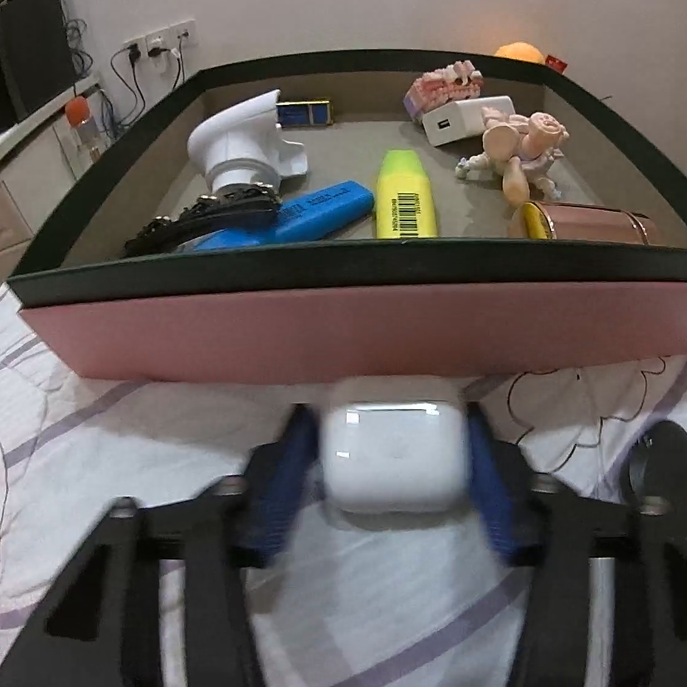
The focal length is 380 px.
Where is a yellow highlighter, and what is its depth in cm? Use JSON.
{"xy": [405, 198], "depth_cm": 16.0}
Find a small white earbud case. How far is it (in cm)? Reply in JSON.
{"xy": [393, 444], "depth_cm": 9.6}
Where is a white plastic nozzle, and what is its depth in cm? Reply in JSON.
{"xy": [239, 142], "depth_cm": 15.4}
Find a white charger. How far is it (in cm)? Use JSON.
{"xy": [468, 120], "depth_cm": 19.6}
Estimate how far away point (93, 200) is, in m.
0.130
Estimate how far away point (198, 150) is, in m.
0.159
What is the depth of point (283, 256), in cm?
8.5
